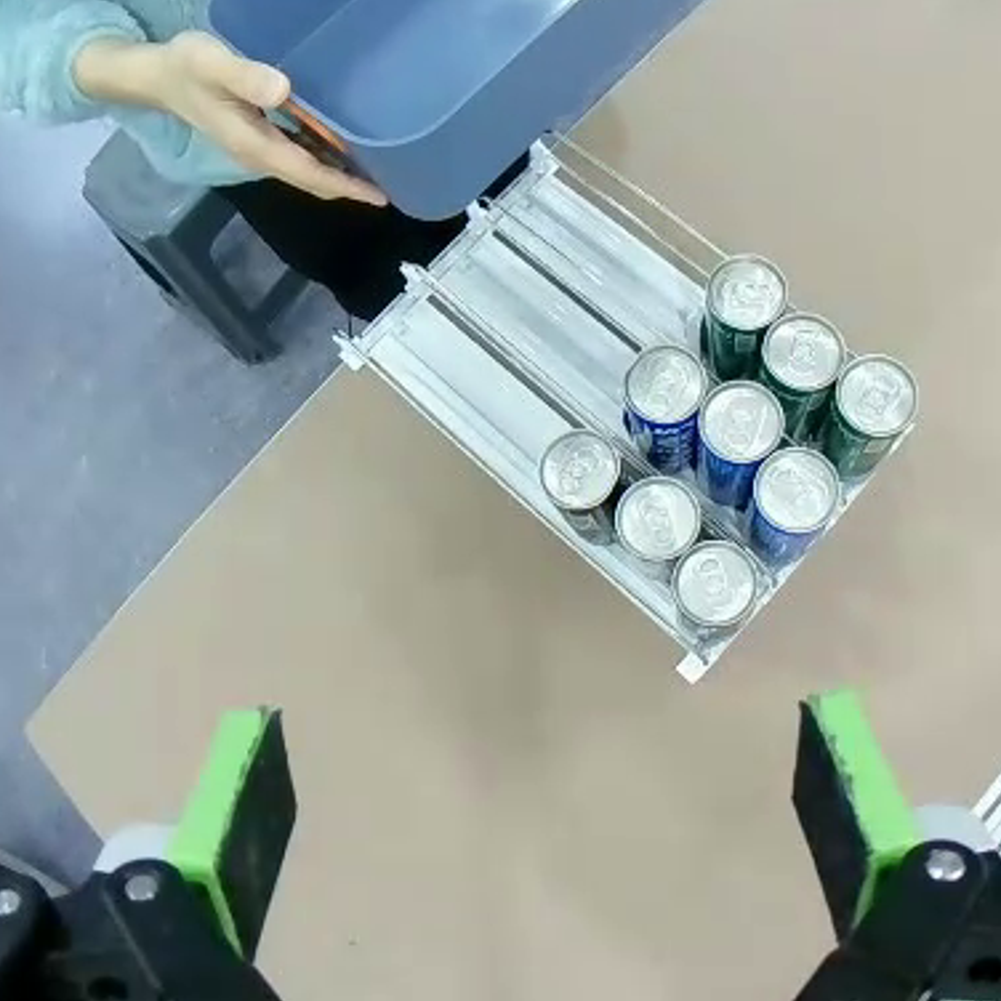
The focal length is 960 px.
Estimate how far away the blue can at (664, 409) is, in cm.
58.1
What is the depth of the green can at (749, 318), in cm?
59.8
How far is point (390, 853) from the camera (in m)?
0.657
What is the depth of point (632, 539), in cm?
57.5
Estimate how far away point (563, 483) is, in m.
0.588
